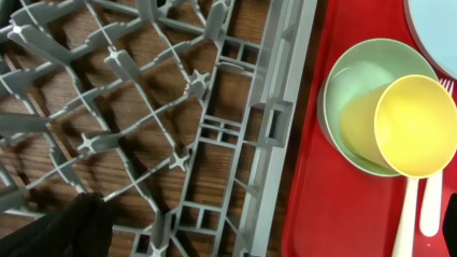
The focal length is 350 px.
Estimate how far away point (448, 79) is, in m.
0.374
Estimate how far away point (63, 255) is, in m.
0.077
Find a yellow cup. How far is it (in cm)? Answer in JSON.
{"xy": [400, 126], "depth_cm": 32.1}
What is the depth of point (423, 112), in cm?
29.8
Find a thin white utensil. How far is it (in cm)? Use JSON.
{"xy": [429, 223], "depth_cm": 34.5}
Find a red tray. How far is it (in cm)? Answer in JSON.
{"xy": [345, 201], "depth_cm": 33.2}
